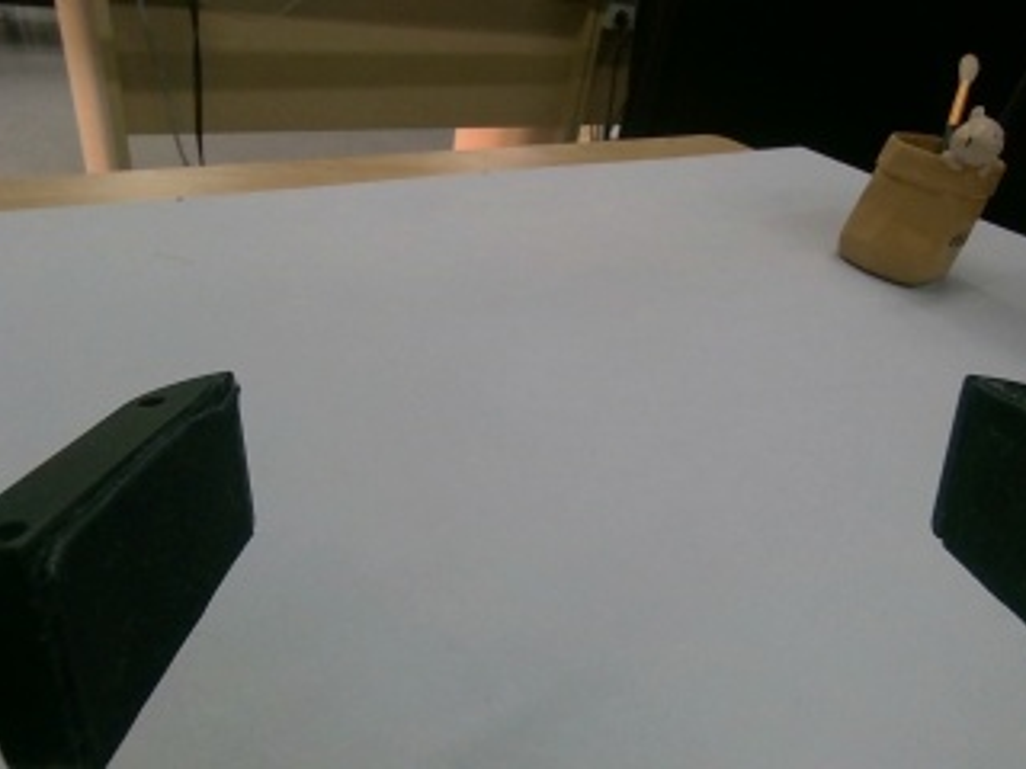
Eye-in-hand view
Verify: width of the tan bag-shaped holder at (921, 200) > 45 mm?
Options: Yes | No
Yes

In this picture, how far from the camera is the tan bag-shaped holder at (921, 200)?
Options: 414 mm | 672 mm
414 mm

